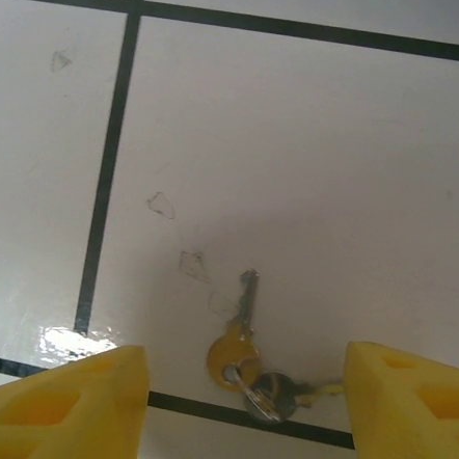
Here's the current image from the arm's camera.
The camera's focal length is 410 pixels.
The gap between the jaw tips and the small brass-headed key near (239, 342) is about 1.2cm.
